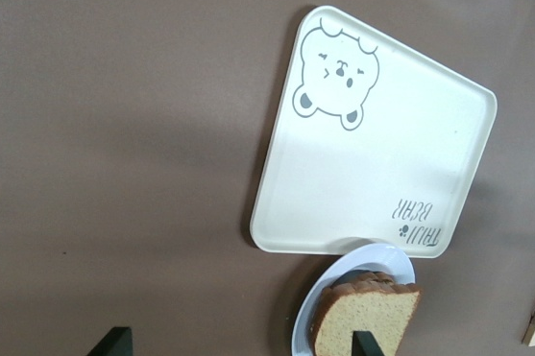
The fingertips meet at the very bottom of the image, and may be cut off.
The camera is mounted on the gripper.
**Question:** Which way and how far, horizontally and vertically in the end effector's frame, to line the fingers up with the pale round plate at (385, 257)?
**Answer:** 6.8 inches right, 1.4 inches down.

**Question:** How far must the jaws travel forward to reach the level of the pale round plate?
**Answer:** 13.6 inches.

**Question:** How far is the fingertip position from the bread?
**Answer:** 13.1 inches.

